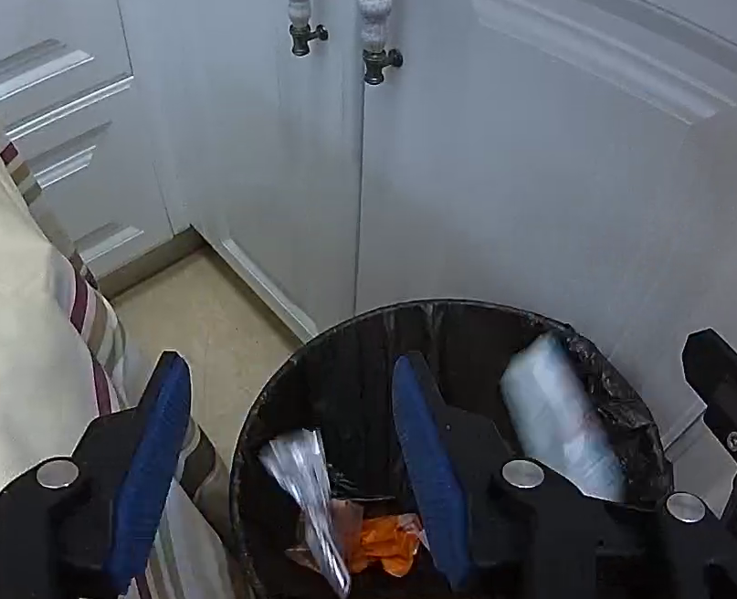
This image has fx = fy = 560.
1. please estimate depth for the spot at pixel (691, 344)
approximately 14.4 centimeters
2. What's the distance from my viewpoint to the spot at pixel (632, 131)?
approximately 27.1 centimeters
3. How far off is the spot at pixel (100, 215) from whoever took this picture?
approximately 77.6 centimeters
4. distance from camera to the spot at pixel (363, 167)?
approximately 47.0 centimeters
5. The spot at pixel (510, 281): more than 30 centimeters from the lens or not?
yes
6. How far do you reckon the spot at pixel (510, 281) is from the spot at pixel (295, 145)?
approximately 25.1 centimeters
